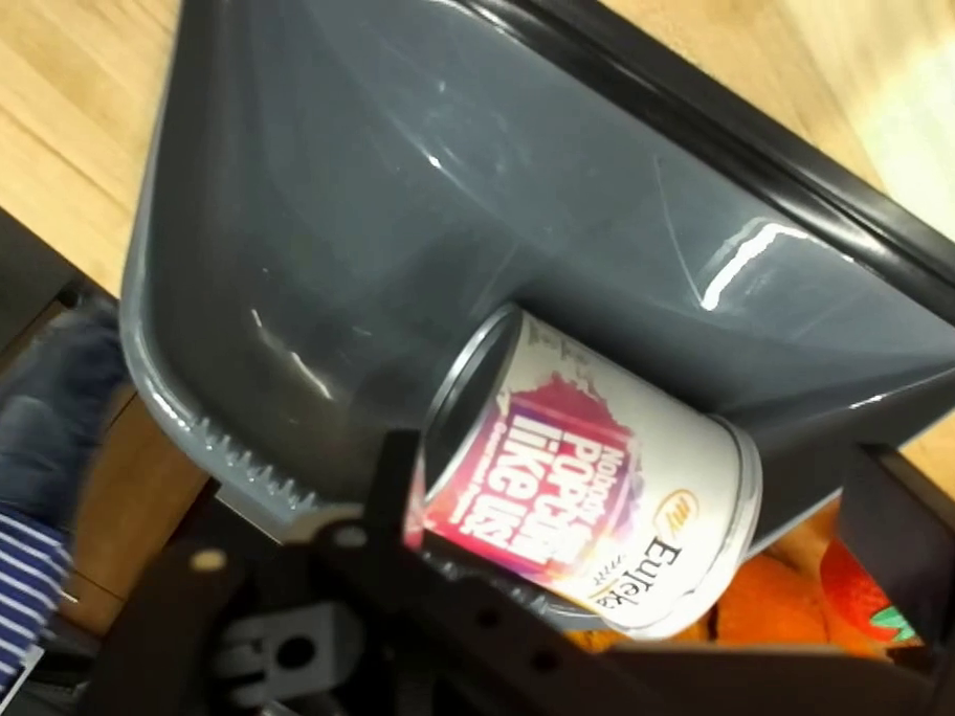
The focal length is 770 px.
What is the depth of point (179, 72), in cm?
20.1
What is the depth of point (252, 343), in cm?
29.1
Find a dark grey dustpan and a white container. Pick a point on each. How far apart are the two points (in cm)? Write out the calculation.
Dark grey dustpan: at (434, 160), depth ≈ 23.3 cm
White container: at (596, 485), depth ≈ 21.9 cm
Offset in the image plane ≈ 10.8 cm
Depth offset = 23.3 - 21.9 = 1.4 cm
Total distance = √(offset in the image plane² + depth offset²) = √(10.8² + 1.4²) = 10.9 cm
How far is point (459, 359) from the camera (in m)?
0.287
